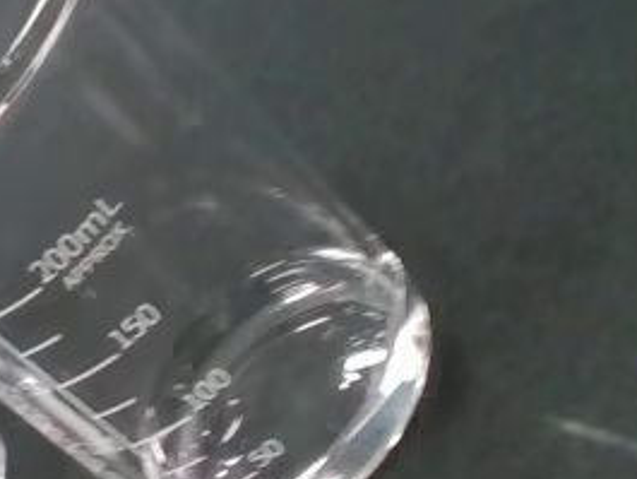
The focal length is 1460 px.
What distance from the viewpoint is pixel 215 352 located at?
0.224 meters

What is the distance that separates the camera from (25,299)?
20.8cm

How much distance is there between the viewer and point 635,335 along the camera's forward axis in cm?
22.8

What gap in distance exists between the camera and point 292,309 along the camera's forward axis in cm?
23.3

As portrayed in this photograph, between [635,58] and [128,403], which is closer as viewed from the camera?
[128,403]

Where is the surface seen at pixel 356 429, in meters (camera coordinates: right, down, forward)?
(0.006, 0.031, 0.240)

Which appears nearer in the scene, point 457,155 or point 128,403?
point 128,403

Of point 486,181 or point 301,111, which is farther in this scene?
point 301,111

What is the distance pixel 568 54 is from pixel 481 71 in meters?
0.020

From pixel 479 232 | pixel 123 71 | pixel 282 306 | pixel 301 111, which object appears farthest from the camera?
pixel 301 111

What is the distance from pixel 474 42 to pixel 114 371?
0.122 metres

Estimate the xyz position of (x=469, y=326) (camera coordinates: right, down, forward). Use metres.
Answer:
(0.025, 0.015, 0.251)

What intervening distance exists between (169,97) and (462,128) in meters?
0.087

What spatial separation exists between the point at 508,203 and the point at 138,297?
8.0cm

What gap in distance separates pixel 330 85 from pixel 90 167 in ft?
0.430

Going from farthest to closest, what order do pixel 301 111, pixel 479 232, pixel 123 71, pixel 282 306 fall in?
pixel 301 111 → pixel 479 232 → pixel 282 306 → pixel 123 71

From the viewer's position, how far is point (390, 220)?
28.4cm

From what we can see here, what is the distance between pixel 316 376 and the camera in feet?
0.773

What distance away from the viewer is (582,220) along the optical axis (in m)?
0.252

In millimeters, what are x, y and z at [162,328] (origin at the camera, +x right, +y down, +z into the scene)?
(-23, 13, 217)

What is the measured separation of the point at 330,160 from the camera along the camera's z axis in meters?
0.310

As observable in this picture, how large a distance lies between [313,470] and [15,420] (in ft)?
0.353

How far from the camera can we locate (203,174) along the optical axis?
8.65 inches
